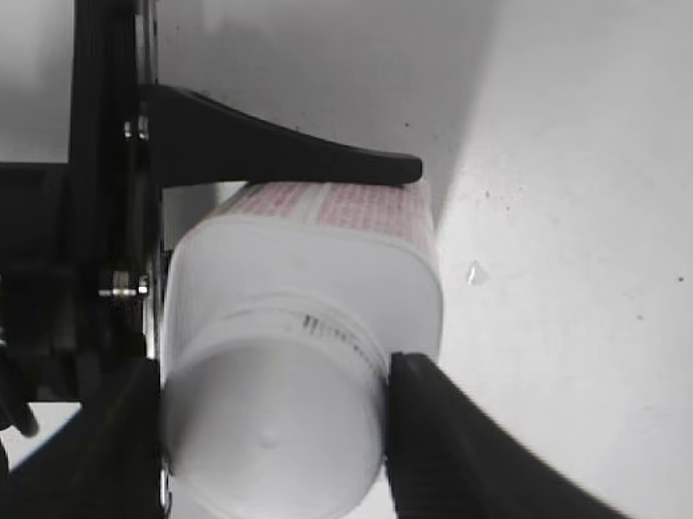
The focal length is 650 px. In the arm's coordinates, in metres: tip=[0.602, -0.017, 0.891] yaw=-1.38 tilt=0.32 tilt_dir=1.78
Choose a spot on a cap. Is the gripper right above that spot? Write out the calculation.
Cap: pixel (270, 432)
Spot straight below the gripper: (277, 404)
Offset right in the image ≈ 0.003 m
Offset up in the image ≈ 0.005 m (measured in the arm's xy plane; from this camera angle, the point appears below the landing spot)
Image right, in the arm's axes = (cos(yaw), sin(yaw)) = (cos(-1.38), sin(-1.38)) = (0.190, -0.982)
Image up, in the arm's axes = (-sin(yaw), cos(yaw)) = (0.982, 0.190)
Move = offset right * image right + offset up * image up = 0.003 * (0.190, -0.982) + 0.005 * (0.982, 0.190) = (0.005, -0.002) m
New position = tip + move = (0.602, -0.017) + (0.005, -0.002) = (0.607, -0.019) m
Distance to move = sqrt(0.005^2 + (-0.002)^2) = 0.005 m
Lined up (within 0.02 m)? 0.005 < 0.02, so yes
